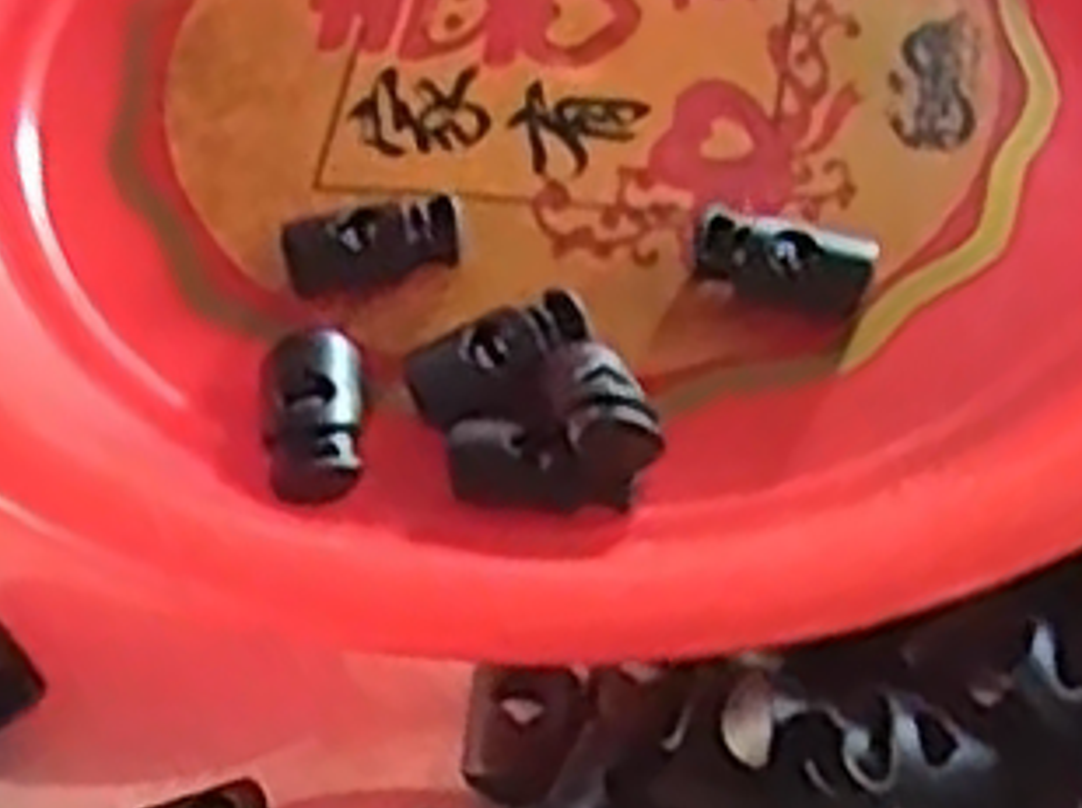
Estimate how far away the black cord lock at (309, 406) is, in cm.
30.2
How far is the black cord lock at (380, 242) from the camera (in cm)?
31.9
